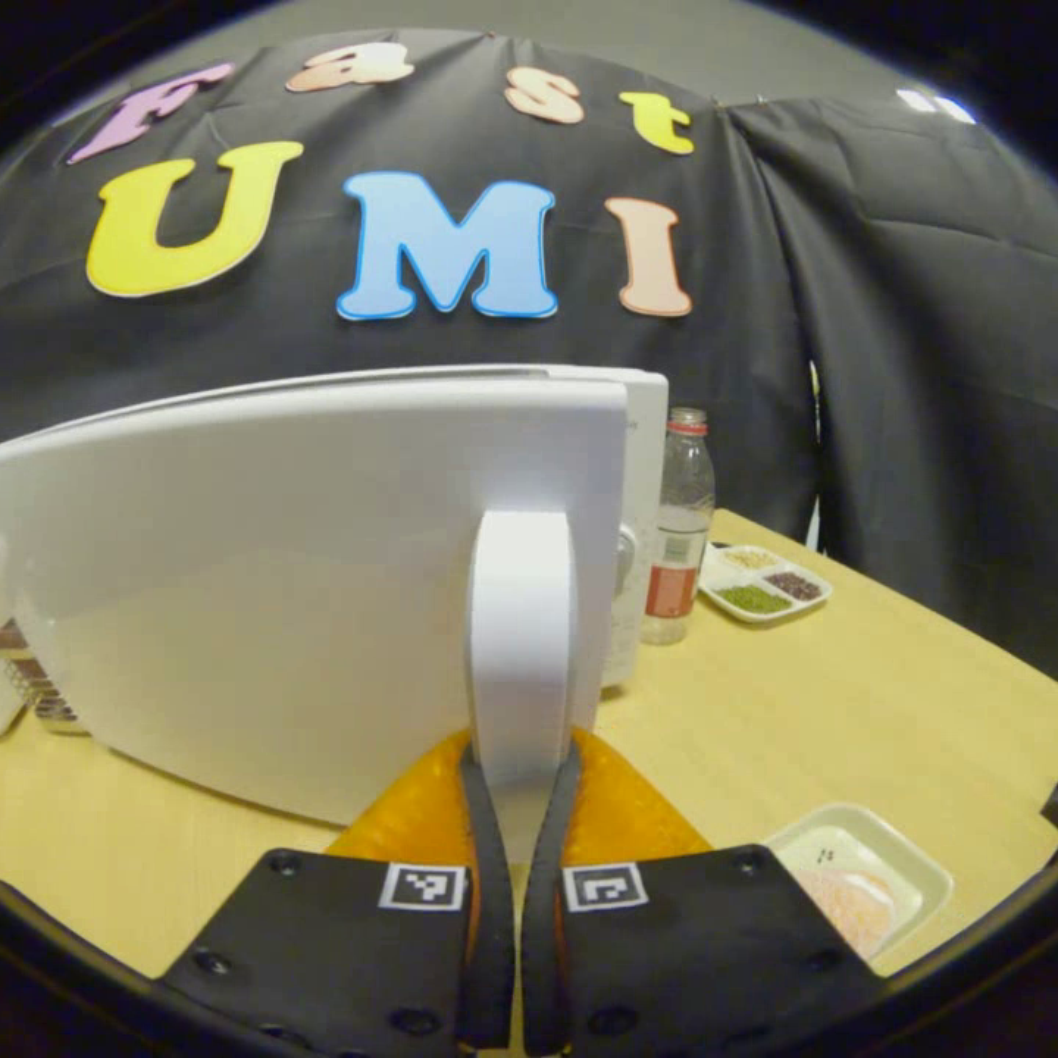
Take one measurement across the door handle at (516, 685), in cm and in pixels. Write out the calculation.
True size: about 2.0 cm
Edges: (470, 685), (569, 685)
Size in the image = 569 - 470 = 99 px
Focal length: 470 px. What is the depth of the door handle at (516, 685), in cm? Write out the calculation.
Depth = focal length * true size / size in the image = 470 * 2.0 / 99 = 9.5 cm
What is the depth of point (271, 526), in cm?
10.7
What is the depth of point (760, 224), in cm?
75.9
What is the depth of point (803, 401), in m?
0.861
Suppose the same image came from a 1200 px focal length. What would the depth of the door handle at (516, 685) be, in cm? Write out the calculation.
Depth = focal length * true size / size in the image = 1200 * 2.0 / 99 = 24.2 cm
